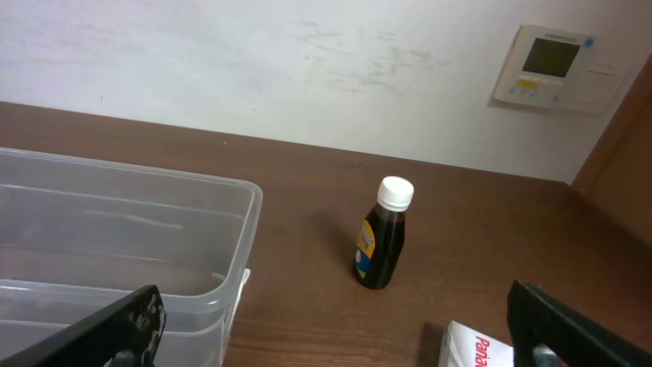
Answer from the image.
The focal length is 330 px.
1. Would turning the camera right reduce the error in centring the thermostat?
Yes.
2. A tally swapped the sizes of the two items. Which item, the thermostat or the white cap located at (397, 189), did it record as the small one?
The thermostat.
3. Which side of the dark bottle located at (379, 249), right or left in the camera view, faces away from the thermostat?
Left.
4. In a left-right mirrored copy of this photo, which side shows the container located at (114, 227), left or right?
Right.
5. If the length of the thermostat is found by multiplying the length of the white cap located at (397, 189) by some factor, would a factor smaller than 1 be wrong?
Yes.
6. Making a collage where they overlap and the real depth order is kept, which of the white cap located at (397, 189) or the thermostat goes in front?
The white cap.
